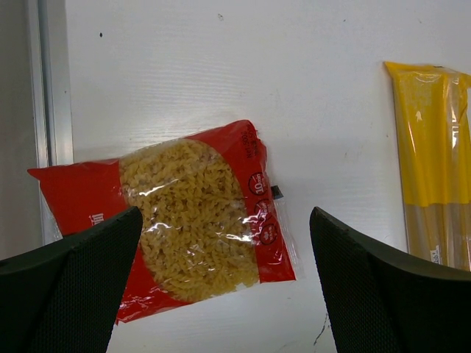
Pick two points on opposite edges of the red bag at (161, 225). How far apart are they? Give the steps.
Physical size ≈ 15.8 cm
Endpoints: (144, 149), (180, 305)
Size in pixels = √((180 - 144)² + (305 - 149)²) = 160 px
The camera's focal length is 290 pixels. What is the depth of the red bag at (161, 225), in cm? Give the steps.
Depth = focal length × physical size / size in pixels = 290 × 15.8 / 160 = 28.6 cm
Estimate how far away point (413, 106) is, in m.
0.291
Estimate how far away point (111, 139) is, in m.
0.296
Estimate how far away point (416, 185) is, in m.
0.297
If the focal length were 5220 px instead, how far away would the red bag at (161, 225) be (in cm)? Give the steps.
Depth = focal length × physical size / size in pixels = 5220 × 15.8 / 160 = 515.5 cm
